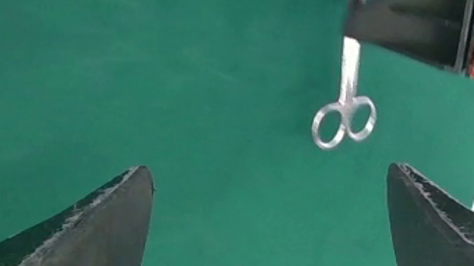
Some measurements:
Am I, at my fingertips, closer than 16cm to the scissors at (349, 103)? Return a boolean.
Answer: False
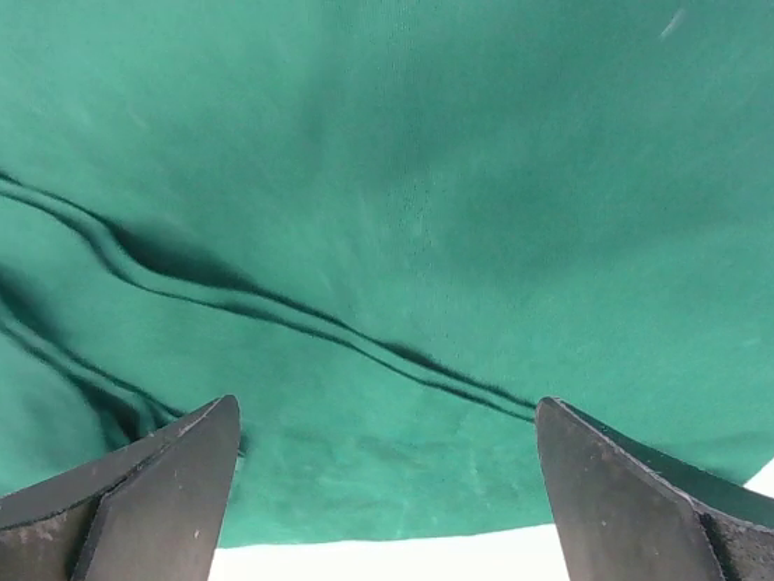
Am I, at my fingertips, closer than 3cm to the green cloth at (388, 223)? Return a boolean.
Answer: False
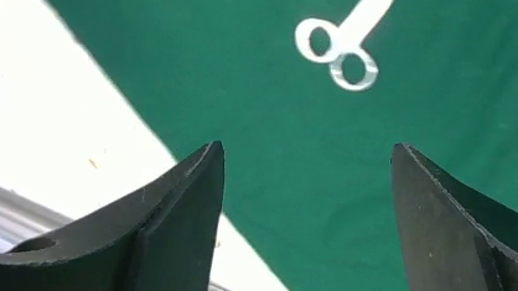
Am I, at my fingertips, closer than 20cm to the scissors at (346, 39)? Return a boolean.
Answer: True
